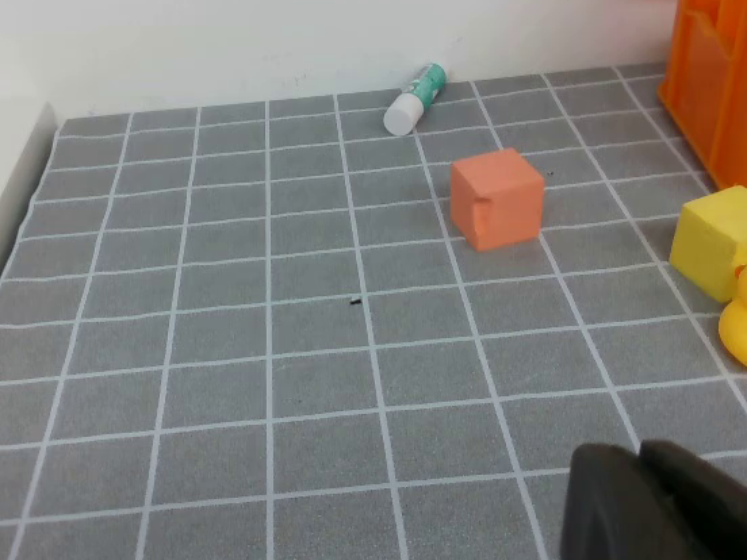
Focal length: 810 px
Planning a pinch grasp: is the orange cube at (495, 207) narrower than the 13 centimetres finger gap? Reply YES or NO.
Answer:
YES.
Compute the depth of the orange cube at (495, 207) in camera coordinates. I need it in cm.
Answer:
42.4 centimetres.
